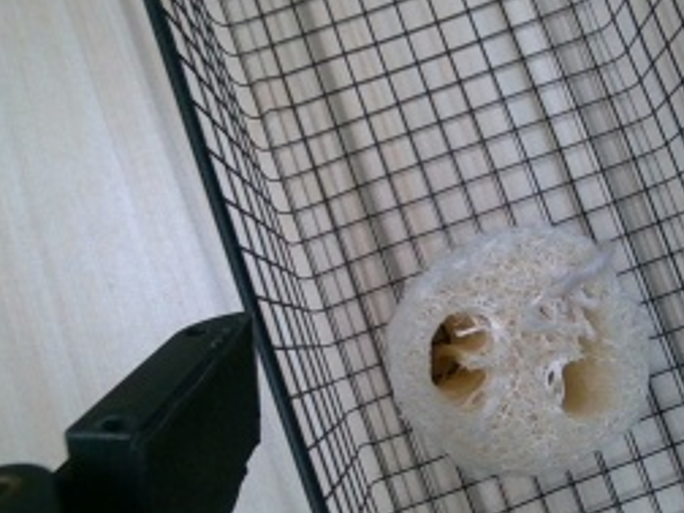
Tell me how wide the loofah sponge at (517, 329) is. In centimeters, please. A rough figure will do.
It's about 6 centimeters across.
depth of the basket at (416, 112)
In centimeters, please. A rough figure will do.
Its depth is about 23 centimeters.
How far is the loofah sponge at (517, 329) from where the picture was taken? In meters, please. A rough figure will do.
0.14 meters.
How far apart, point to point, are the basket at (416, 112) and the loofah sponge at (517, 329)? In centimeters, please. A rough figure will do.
approx 12 centimeters
